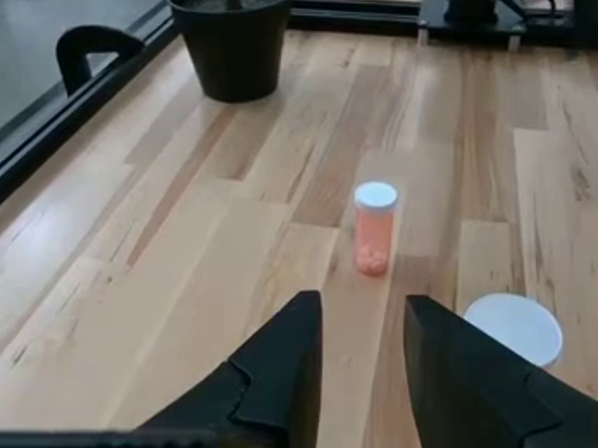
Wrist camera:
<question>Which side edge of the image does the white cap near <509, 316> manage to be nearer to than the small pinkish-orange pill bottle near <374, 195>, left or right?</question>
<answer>right</answer>
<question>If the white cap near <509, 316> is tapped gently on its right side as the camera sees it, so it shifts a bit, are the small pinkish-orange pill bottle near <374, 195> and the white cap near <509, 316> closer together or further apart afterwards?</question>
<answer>closer together</answer>
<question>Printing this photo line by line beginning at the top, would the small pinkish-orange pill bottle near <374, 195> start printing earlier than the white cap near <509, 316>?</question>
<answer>yes</answer>
